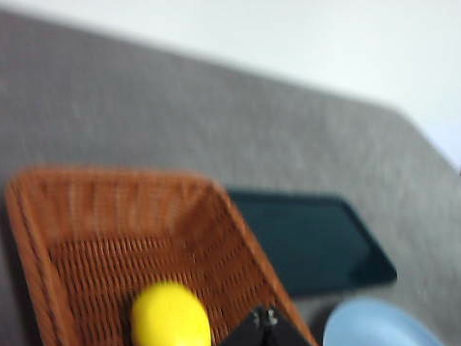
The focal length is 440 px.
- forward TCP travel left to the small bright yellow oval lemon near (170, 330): 148 mm.
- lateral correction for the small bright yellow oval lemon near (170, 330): Left.
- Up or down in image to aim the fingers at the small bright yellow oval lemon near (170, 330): Down.
